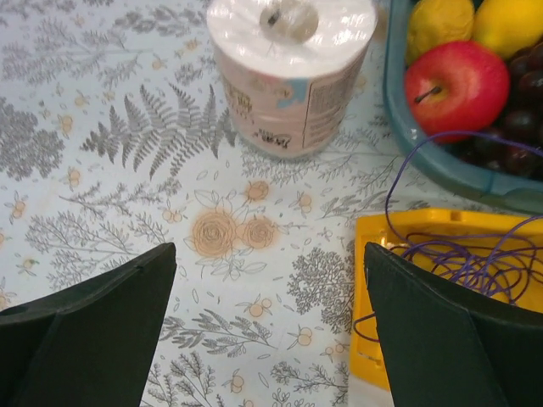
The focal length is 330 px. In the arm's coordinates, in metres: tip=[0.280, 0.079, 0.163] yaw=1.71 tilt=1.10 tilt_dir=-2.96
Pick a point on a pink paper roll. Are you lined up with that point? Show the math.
Pink paper roll: pixel (290, 69)
Where the gripper would land, going straight down: (283, 266)
Offset right in the image ≈ 0.010 m
Offset up in the image ≈ 0.115 m
Image right, in the arm's axes = (cos(yaw), sin(yaw)) = (cos(1.71), sin(1.71)) = (-0.139, 0.990)
Image up, in the arm's axes = (-sin(yaw), cos(yaw)) = (-0.990, -0.139)
Move = offset right * image right + offset up * image up = 0.010 * (-0.139, 0.990) + 0.115 * (-0.990, -0.139) = (-0.115, -0.006) m
New position = tip + move = (0.280, 0.079) + (-0.115, -0.006) = (0.165, 0.073) m
Length of the move = sqrt((-0.115)^2 + (-0.006)^2) = 0.115 m
Lined up (within 0.02 m)? 0.115 >= 0.02, so no
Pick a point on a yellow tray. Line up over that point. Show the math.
Yellow tray: pixel (405, 230)
Where the gripper would land, going straight down: (283, 266)
Offset right in the image ≈ 0.091 m
Offset up in the image ≈ 0.023 m
Image right, in the arm's axes = (cos(yaw), sin(yaw)) = (cos(1.71), sin(1.71)) = (-0.139, 0.990)
Image up, in the arm's axes = (-sin(yaw), cos(yaw)) = (-0.990, -0.139)
Move = offset right * image right + offset up * image up = 0.091 * (-0.139, 0.990) + 0.023 * (-0.990, -0.139) = (-0.035, 0.087) m
New position = tip + move = (0.280, 0.079) + (-0.035, 0.087) = (0.245, 0.166) m
Length of the move = sqrt((-0.035)^2 + 0.087^2) = 0.094 m
Lined up before the move (within 0.02 m)? 0.094 >= 0.02, so no
